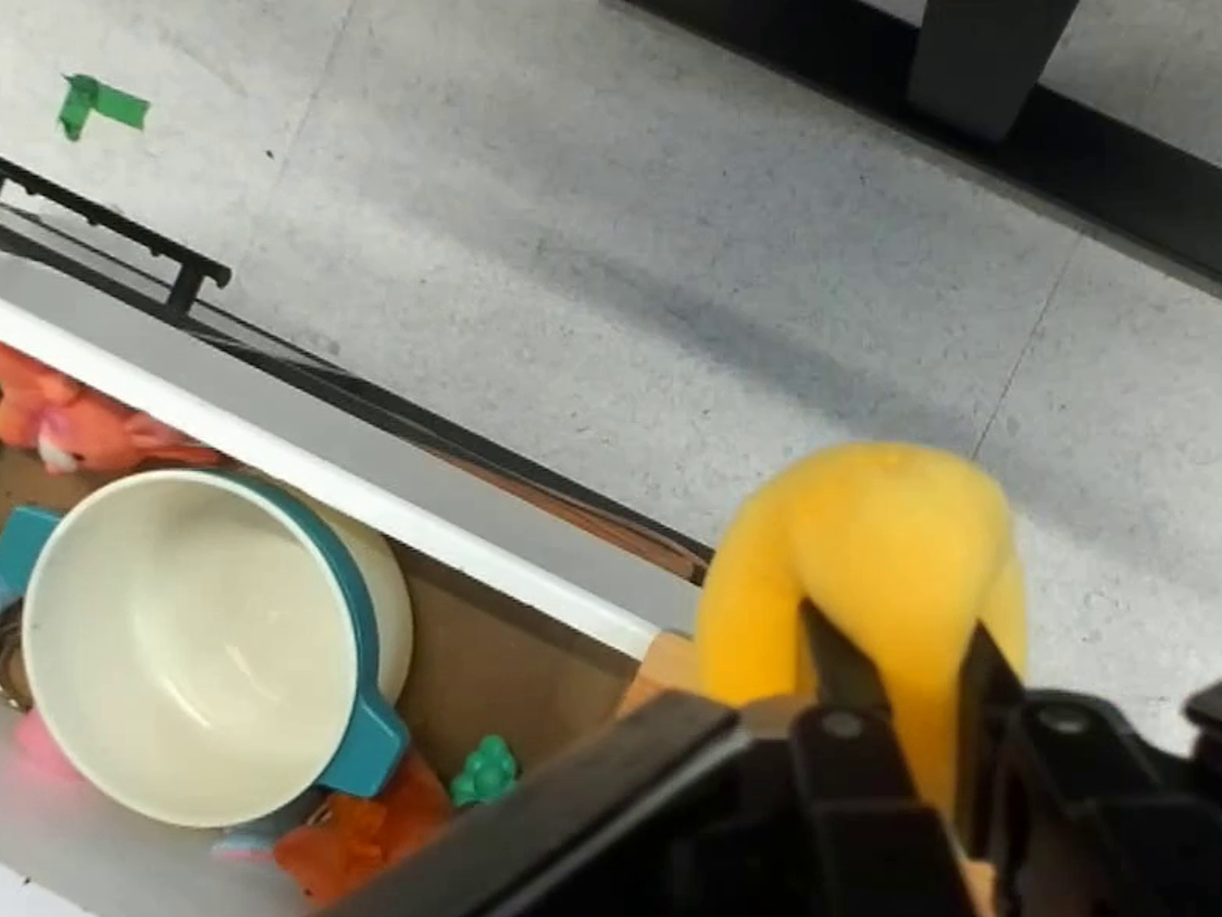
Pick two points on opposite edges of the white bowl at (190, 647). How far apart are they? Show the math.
Actual size ≈ 13.3 cm
Edges: (22, 649), (412, 649)
Apparent size = 412 - 22 = 390 px
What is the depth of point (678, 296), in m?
0.93
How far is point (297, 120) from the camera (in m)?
0.96
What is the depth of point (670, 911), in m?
0.11
